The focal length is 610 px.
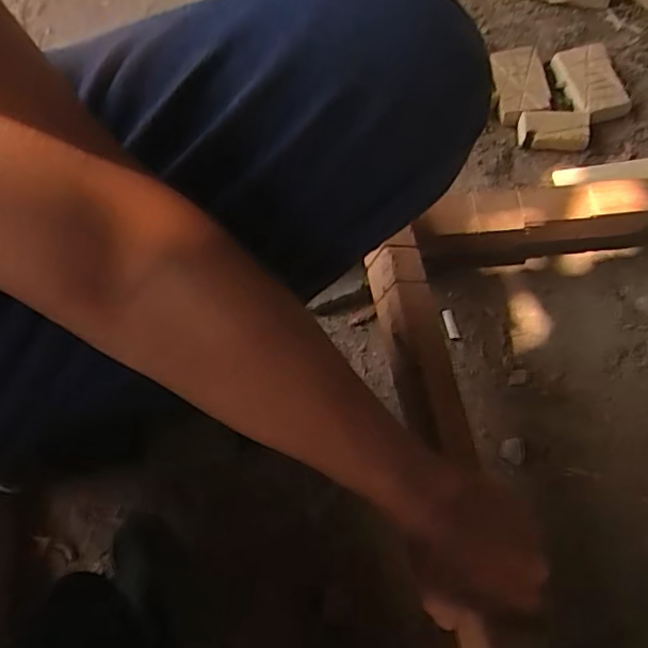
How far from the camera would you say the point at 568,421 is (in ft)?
1.78

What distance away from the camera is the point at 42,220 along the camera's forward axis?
0.17 metres

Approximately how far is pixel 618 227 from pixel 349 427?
41.6cm

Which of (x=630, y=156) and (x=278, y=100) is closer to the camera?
(x=278, y=100)

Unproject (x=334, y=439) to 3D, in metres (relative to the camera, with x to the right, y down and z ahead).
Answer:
(0.005, 0.057, 0.297)

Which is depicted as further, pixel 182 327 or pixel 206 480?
pixel 206 480

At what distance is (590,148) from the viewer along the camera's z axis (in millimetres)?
656

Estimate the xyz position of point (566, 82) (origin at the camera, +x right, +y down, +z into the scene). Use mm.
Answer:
(274, -273, 685)

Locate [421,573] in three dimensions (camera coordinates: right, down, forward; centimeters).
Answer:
(6.0, 15.3, 37.1)

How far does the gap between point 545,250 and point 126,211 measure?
0.51 metres

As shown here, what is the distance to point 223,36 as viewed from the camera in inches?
9.84

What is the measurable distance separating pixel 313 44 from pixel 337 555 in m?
0.40

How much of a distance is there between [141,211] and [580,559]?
1.615ft

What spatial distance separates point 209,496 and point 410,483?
23.5 centimetres

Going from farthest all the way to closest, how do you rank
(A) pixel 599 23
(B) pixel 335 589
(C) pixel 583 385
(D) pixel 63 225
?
(A) pixel 599 23
(C) pixel 583 385
(B) pixel 335 589
(D) pixel 63 225

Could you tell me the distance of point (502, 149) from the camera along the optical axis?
670 mm

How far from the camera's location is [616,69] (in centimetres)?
69.1

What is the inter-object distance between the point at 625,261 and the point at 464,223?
18.7 cm

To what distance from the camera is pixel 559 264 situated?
61.0 centimetres

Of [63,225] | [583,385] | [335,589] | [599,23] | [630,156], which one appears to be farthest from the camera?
[599,23]

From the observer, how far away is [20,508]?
1.696ft

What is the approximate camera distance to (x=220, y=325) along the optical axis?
0.24m

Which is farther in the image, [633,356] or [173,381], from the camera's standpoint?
[633,356]
